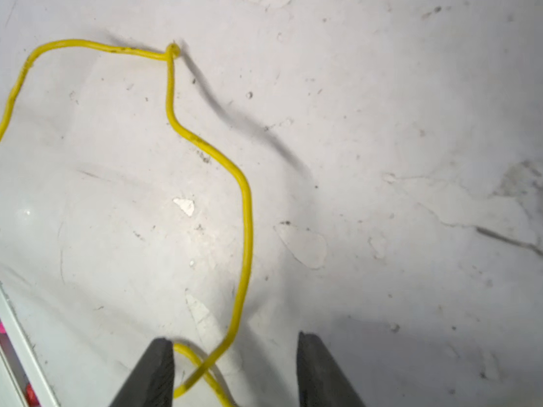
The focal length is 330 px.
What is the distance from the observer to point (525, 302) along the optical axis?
0.328 feet

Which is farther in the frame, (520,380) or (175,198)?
(175,198)

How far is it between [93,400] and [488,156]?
16.5 centimetres

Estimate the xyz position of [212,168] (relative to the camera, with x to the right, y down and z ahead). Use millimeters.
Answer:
(-22, -13, 121)

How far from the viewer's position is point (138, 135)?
128 mm

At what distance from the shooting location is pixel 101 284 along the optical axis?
13.5cm

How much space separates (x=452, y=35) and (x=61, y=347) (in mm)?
184

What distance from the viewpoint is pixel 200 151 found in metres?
0.122

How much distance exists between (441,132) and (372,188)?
0.080ft

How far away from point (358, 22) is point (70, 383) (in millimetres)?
174

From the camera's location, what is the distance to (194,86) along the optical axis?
0.398 feet

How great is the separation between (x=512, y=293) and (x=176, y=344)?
106 millimetres

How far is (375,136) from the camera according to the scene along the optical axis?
0.107 m

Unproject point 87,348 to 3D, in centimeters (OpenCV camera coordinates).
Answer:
(-7.8, 5.7, 13.7)

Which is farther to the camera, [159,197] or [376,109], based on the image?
[159,197]

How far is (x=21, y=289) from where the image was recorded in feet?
0.479

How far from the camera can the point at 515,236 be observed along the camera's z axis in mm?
100

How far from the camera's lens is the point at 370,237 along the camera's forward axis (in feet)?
0.356

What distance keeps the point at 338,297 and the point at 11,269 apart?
149 mm

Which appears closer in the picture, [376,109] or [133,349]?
[376,109]

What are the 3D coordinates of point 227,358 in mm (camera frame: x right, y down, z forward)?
(-16, 50, 122)
